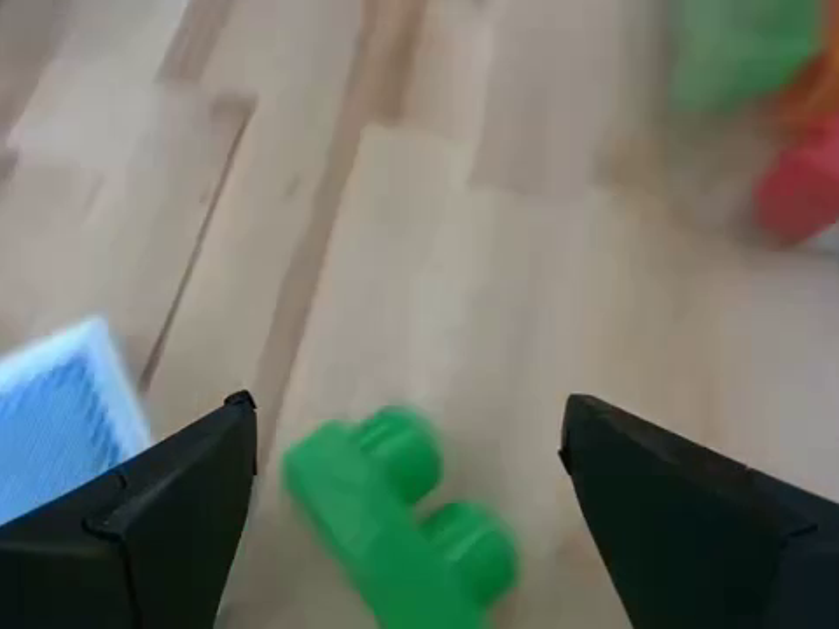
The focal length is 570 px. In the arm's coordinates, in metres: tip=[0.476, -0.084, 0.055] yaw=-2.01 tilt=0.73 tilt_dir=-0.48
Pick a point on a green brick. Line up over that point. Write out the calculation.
Green brick: at (395, 514)
Where the gripper would land: (400, 452)
Error right in the picture ~ -0.003 m
Error up in the picture ~ -0.016 m
Picture right, in the arm's axes = (cos(yaw), sin(yaw)) = (cos(-2.01), sin(-2.01)) = (-0.425, -0.905)
Picture up, in the arm's axes = (-sin(yaw), cos(yaw)) = (0.905, -0.425)
Move = error right * picture right + error up * picture up = -0.003 * (-0.425, -0.905) + (-0.016) * (0.905, -0.425) = (-0.013, 0.010) m
New position = tip + move = (0.476, -0.084) + (-0.013, 0.010) = (0.463, -0.074) m
Distance to move = sqrt((-0.013)**2 + 0.010**2) = 0.016 m
Lined up already (within 0.02 m)? 0.016 < 0.02, so yes
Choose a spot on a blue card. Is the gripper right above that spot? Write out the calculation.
Blue card: at (21, 428)
Where the gripper would land: (400, 452)
Error right in the picture ~ -0.107 m
Error up in the picture ~ 0.008 m
Picture right, in the arm's axes = (cos(yaw), sin(yaw)) = (cos(-2.01), sin(-2.01)) = (-0.425, -0.905)
Picture up, in the arm's axes = (-sin(yaw), cos(yaw)) = (0.905, -0.425)
Move = error right * picture right + error up * picture up = -0.107 * (-0.425, -0.905) + 0.008 * (0.905, -0.425) = (0.053, 0.093) m
New position = tip + move = (0.476, -0.084) + (0.053, 0.093) = (0.529, 0.009) m
Distance to move = sqrt(0.053**2 + 0.093**2) = 0.107 m
Lined up (within 0.02 m)? 0.107 >= 0.02, so no
